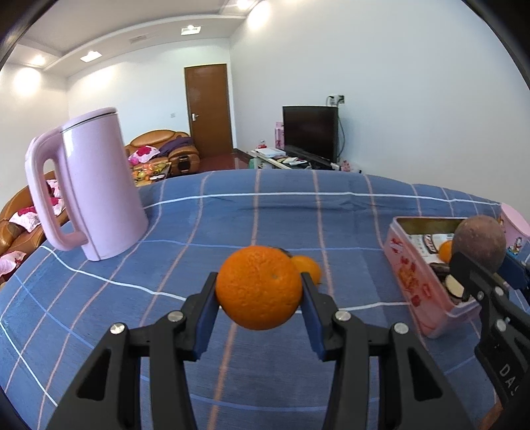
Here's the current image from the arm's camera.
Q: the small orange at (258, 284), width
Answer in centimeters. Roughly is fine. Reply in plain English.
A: It measures about 4 cm.
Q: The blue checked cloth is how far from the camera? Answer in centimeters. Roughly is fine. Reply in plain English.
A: Somewhere near 12 cm.
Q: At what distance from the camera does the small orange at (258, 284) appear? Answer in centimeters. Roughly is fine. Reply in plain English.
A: The camera is 9 cm from the small orange at (258, 284).
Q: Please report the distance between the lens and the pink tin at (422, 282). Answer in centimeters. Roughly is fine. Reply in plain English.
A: It's 14 cm away.
